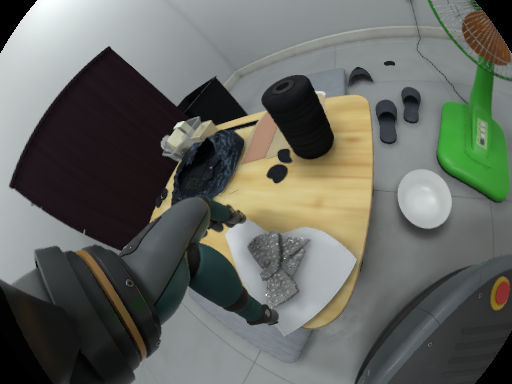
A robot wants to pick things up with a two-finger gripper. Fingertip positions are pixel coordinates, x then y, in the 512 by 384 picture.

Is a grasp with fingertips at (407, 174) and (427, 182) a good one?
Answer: No

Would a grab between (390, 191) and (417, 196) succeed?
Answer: Yes

